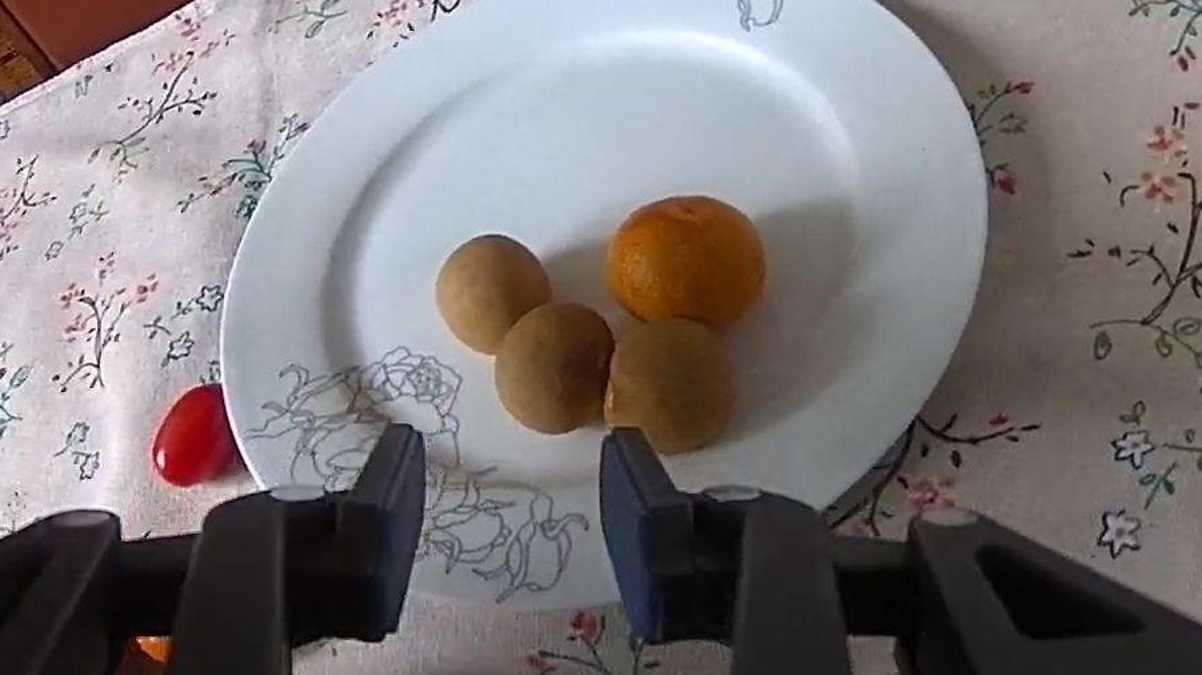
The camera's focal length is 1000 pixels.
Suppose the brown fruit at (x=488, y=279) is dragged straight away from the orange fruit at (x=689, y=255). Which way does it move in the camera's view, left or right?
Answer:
left
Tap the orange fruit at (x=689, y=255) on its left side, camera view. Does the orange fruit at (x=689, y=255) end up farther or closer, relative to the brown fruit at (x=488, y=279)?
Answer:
farther
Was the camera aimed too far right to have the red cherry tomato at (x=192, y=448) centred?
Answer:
yes
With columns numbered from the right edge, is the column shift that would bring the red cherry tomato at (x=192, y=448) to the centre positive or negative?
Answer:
negative
